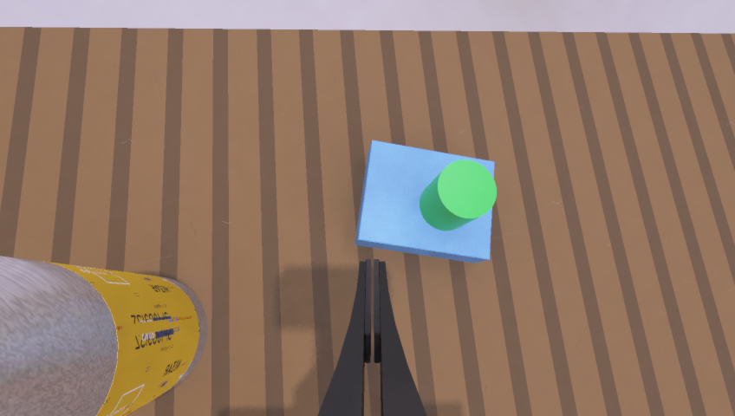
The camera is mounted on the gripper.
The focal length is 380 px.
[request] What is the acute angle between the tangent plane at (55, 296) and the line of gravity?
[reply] 30°.
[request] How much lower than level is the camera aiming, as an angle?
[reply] 75°.
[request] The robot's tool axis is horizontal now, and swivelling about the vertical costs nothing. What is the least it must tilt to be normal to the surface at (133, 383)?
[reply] 0°.
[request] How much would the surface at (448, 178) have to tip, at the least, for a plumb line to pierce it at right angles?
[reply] 0°.
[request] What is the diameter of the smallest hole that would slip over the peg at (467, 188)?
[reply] 3 cm.
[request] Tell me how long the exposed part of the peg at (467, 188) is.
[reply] 4 cm.
